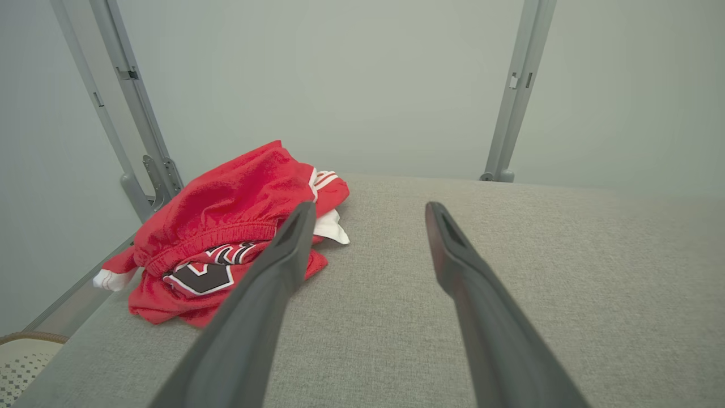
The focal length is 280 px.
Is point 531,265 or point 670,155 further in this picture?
point 670,155

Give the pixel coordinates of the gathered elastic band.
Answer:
(209, 237)

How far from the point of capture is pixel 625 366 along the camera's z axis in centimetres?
20.9

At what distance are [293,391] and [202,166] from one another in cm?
83.6

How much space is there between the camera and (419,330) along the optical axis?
0.238 metres

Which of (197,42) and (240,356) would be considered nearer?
(240,356)

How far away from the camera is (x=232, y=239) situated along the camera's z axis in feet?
0.804

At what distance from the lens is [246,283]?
0.072 m

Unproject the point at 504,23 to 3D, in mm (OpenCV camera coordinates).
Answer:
(308, -375, 592)

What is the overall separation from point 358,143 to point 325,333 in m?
0.595

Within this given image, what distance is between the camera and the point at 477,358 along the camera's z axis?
0.201 ft

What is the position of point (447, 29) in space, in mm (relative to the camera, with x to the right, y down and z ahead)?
(187, -370, 610)

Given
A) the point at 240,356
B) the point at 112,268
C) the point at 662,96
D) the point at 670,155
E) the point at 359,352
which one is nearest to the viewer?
the point at 240,356

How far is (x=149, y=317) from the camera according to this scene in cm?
24.0

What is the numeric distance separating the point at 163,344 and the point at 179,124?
0.752 meters

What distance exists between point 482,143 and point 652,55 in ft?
1.340

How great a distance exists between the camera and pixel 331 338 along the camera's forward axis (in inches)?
9.22

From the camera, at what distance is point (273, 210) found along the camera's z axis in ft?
0.883
